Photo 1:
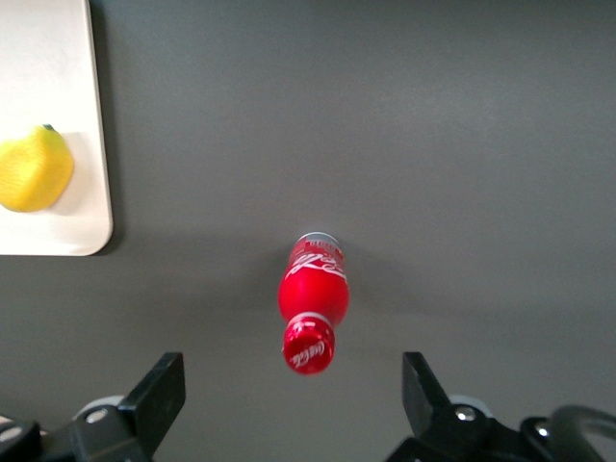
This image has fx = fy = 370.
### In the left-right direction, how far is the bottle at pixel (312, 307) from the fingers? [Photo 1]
right: 0.009 m

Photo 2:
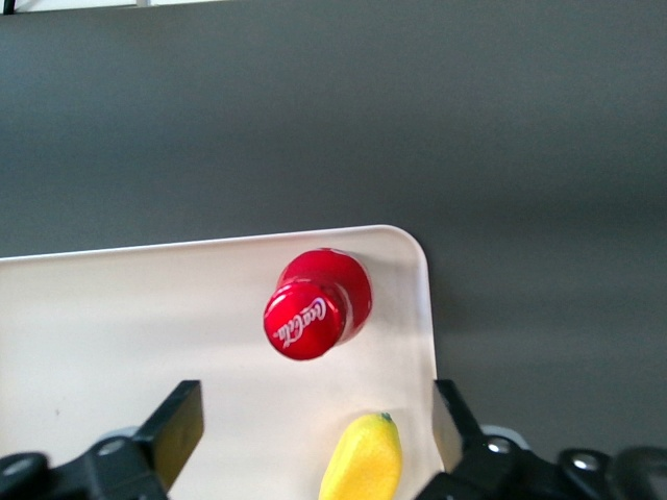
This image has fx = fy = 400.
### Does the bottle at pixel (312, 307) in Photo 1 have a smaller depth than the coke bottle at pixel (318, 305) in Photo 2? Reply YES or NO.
NO

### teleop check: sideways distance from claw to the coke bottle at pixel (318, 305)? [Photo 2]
right: 0.003 m

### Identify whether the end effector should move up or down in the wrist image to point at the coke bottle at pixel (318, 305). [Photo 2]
up

